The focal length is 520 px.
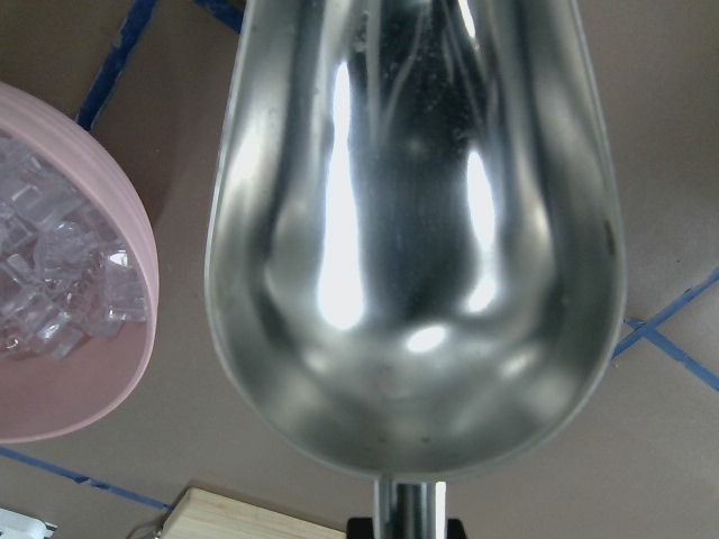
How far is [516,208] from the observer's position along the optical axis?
0.529 ft

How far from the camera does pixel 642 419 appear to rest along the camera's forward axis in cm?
45.5

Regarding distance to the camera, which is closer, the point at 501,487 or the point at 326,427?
the point at 326,427

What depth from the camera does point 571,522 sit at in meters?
0.541

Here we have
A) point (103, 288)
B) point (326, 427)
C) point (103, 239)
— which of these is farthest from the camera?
point (103, 288)

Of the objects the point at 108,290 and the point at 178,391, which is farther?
the point at 178,391

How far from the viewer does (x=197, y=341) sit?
1.234ft

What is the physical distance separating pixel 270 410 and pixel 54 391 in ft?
0.735

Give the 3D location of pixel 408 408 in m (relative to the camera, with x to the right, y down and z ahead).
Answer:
(0.014, 0.042, 0.154)

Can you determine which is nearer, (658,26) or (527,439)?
(527,439)

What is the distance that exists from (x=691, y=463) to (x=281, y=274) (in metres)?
0.519

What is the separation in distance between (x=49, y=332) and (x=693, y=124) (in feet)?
1.295

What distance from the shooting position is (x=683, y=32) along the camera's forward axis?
279mm

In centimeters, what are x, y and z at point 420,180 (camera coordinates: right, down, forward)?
(1.8, -2.6, 15.4)

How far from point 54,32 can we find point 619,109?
30.8 cm

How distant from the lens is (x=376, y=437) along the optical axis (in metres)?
0.139

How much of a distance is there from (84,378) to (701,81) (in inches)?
15.36

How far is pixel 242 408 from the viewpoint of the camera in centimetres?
41.7

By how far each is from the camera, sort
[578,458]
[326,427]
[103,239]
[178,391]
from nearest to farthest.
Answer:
[326,427] < [103,239] < [178,391] < [578,458]

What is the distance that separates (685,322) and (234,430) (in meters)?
0.366

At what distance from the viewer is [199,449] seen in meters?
0.441

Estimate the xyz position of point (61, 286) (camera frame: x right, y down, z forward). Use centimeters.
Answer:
(-16.1, 1.0, 27.9)

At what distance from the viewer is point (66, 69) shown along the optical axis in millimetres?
270
